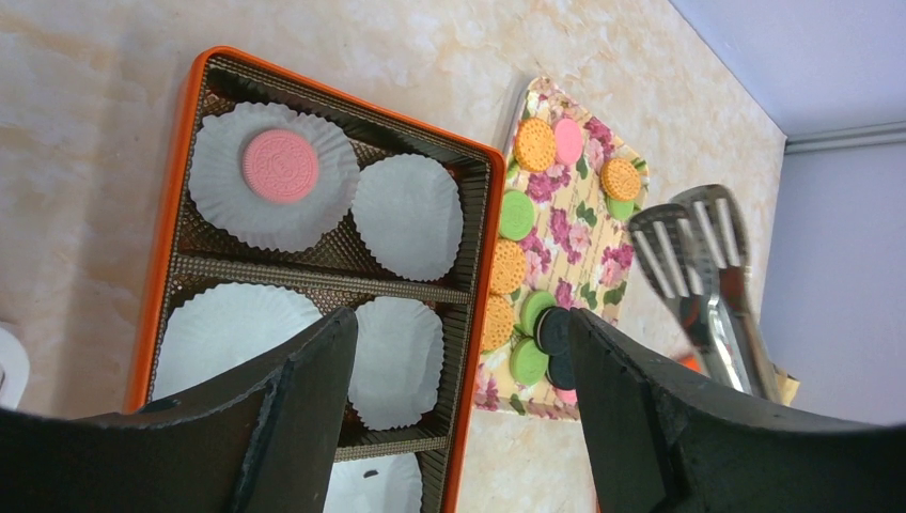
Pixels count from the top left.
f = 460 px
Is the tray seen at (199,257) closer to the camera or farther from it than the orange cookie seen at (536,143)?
closer

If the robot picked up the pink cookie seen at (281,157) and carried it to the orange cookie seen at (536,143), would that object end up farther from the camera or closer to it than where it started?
farther

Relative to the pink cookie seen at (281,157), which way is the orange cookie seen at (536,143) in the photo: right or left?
right

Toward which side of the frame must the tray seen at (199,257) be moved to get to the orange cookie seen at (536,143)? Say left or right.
right

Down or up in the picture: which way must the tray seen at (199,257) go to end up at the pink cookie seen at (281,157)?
up

